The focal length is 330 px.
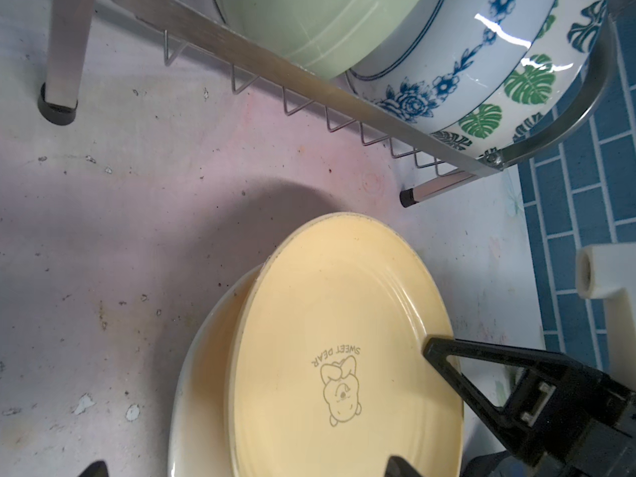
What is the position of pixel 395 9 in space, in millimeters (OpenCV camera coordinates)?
(26, -78, 144)

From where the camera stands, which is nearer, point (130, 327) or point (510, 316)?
point (130, 327)

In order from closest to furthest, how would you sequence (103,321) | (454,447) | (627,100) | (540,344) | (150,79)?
(103,321) < (150,79) < (454,447) < (540,344) < (627,100)

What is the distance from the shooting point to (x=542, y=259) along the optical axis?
709mm

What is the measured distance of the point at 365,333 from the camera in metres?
0.229

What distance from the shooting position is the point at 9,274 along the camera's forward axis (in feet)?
0.389

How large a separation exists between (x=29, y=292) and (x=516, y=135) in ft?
0.963

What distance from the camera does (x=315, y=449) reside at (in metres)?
0.189

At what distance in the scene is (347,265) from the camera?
0.716 ft

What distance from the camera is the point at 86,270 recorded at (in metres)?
0.141

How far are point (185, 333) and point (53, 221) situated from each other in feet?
0.276

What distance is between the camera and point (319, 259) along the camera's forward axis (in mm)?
202

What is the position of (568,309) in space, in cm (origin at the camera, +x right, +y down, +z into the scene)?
(41.5, 11.9, 67.3)

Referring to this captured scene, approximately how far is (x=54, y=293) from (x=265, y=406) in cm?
11.6

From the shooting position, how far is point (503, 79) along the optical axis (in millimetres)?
204

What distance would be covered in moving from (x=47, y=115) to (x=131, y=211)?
0.055 meters

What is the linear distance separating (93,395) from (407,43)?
22.5 cm

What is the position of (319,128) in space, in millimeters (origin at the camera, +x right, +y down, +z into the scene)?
(-3, -84, 297)

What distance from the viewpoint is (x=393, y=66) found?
0.205 metres

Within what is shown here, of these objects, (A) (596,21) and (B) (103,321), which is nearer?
(B) (103,321)

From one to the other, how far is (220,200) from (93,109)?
0.082 m

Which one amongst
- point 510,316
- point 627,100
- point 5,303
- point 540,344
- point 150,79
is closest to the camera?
point 5,303
